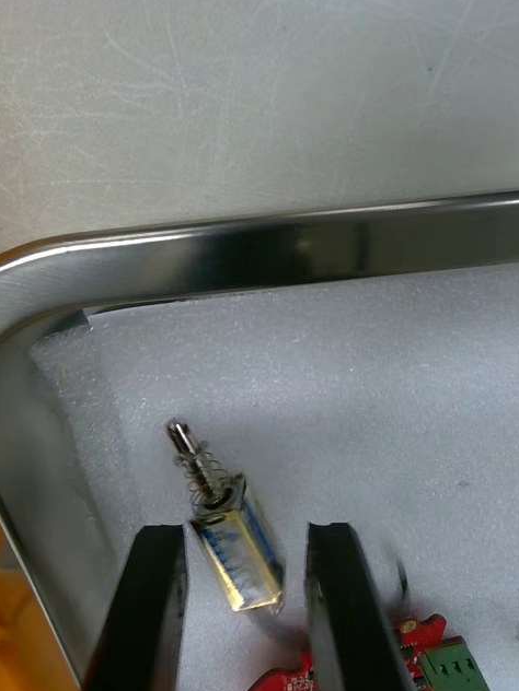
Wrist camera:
the point at (77, 31) observed depth:
7.8 centimeters.
nearer the camera, the point at (196, 103) or the point at (364, 320):
The point at (196, 103).
the point at (342, 381) range from camera:
11.2 centimeters.
